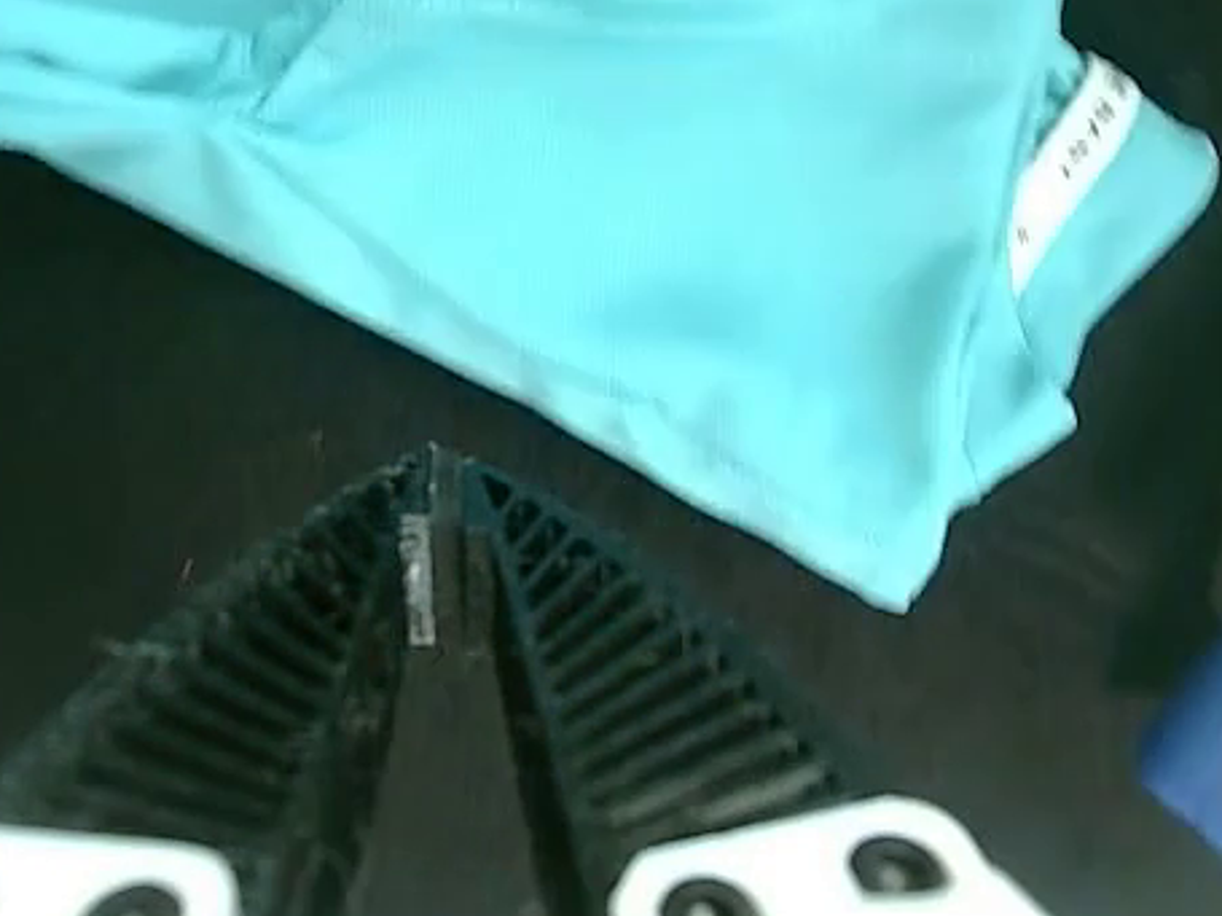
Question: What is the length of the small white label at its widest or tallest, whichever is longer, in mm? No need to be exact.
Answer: ~39mm

